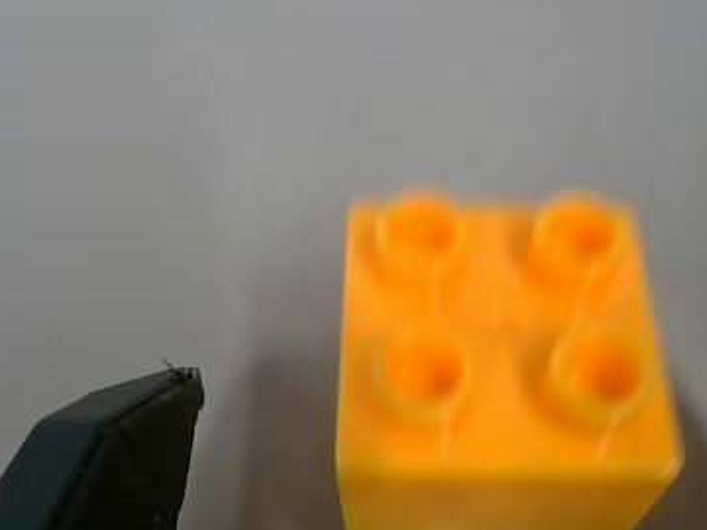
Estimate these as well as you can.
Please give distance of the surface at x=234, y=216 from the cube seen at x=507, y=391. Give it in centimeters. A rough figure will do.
The distance is about 7 centimeters.
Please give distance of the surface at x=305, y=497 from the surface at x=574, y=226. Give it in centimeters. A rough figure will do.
The distance is about 5 centimeters.
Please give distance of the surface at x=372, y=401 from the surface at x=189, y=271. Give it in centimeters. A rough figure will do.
The distance is about 6 centimeters.
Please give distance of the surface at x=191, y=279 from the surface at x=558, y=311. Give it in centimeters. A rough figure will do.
The distance is about 6 centimeters.
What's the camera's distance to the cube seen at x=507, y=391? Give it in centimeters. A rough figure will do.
Around 8 centimeters.
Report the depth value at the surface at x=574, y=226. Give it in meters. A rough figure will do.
Its depth is about 0.08 meters.
